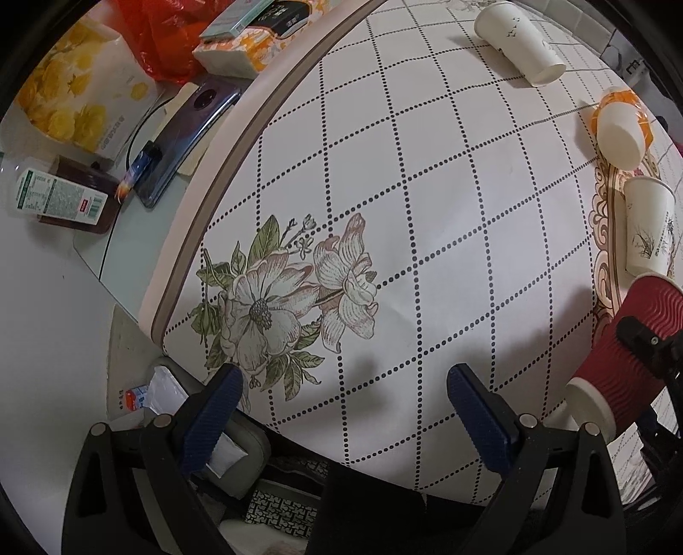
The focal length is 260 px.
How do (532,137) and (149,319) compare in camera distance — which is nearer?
(532,137)

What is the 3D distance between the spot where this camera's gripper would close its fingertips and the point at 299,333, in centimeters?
6.2

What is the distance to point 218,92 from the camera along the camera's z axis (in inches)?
7.52

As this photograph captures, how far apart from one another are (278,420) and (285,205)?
0.167 m

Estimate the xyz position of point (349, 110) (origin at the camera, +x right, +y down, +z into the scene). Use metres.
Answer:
(0.005, -0.148, 0.180)

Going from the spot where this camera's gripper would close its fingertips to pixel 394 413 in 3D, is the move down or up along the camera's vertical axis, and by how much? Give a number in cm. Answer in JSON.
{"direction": "down", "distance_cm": 5.5}

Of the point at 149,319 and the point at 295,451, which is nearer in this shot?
the point at 149,319

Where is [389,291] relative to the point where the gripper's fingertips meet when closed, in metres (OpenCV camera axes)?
(0.031, -0.034, 0.045)

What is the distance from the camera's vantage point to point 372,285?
0.177 m

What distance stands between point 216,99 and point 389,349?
285 millimetres

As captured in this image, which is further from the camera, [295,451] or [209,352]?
[295,451]

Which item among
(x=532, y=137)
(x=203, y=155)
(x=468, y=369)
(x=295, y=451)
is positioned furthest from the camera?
(x=295, y=451)

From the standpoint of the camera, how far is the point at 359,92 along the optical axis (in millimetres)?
179

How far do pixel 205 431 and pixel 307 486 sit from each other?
0.669m

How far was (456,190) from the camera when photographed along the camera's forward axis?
0.168m

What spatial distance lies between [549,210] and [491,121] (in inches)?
3.52

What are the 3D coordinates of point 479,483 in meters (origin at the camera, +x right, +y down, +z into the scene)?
(0.121, 0.172, 0.161)

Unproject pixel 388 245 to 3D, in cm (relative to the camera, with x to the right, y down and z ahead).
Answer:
(3.1, -3.1, 17.6)

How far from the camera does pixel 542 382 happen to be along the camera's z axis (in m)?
0.157

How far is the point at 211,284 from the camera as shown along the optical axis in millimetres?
195

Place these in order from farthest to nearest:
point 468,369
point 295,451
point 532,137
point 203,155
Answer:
point 295,451
point 203,155
point 532,137
point 468,369

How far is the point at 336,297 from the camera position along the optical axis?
0.180 meters

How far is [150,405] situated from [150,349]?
0.169 m

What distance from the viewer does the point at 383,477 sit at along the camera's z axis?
0.173m

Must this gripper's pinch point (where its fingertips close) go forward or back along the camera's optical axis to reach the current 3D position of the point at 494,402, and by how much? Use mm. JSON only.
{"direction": "back", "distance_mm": 53}

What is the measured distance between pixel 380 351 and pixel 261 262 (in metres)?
0.108

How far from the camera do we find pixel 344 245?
180 millimetres
